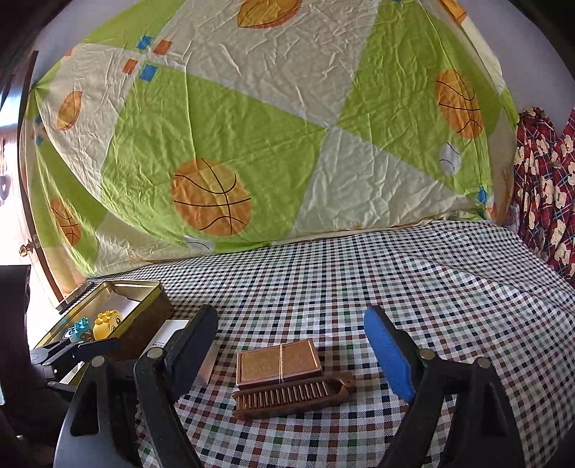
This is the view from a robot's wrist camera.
camera proximity pixel (239, 202) vs the brown comb case at (291, 396) ... the brown comb case at (291, 396)
pixel (311, 399) depth from viewpoint ... 14.0 cm
dist pixel (253, 151) to the brown comb case at (291, 396) ... 35.4 cm
range to pixel (235, 395) ... 14.9 cm
camera proximity pixel (155, 270) vs pixel (299, 418) ... pixel (299, 418)
pixel (352, 234) distance from lens ... 41.9 cm
